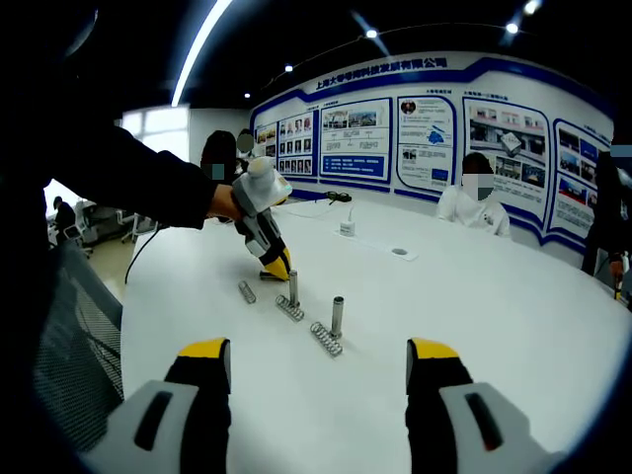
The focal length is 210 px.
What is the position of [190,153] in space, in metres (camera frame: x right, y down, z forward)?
(-2.594, -1.803, 3.282)

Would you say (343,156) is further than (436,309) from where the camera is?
Yes

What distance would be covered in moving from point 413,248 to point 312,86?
3.233 metres

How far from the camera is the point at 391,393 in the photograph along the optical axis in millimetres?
159

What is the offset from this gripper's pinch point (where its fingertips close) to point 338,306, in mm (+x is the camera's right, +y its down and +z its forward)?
(16, 7, 96)

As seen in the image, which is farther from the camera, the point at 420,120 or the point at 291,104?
the point at 291,104

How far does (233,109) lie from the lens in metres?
3.639

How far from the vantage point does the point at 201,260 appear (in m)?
0.424

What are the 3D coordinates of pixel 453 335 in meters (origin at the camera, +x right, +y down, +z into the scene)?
(0.185, 0.127, 0.226)

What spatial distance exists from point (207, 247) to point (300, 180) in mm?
3003

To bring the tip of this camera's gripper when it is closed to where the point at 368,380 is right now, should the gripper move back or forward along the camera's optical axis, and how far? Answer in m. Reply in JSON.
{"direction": "forward", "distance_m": 0.052}

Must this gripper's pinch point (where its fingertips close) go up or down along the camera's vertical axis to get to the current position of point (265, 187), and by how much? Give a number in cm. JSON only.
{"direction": "up", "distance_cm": 14.1}

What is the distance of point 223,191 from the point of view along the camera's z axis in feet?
0.959

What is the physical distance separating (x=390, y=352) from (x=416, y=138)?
220.3 cm

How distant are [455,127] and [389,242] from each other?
180.2 centimetres

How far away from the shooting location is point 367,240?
57.6 cm

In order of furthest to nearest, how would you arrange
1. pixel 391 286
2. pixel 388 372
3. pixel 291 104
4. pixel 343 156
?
pixel 291 104, pixel 343 156, pixel 391 286, pixel 388 372

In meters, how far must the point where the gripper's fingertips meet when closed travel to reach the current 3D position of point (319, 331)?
0.128

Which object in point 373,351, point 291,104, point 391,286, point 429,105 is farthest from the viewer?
point 291,104

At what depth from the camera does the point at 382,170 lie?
2.233m

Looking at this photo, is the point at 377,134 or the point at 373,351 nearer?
the point at 373,351

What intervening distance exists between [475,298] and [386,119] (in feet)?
7.516

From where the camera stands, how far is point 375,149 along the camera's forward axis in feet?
7.228

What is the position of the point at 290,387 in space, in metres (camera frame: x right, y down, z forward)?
(-0.029, 0.142, 0.169)

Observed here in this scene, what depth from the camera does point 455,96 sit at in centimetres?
131.9

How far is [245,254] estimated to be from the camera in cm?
46.3

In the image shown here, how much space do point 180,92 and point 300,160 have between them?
2.739 metres
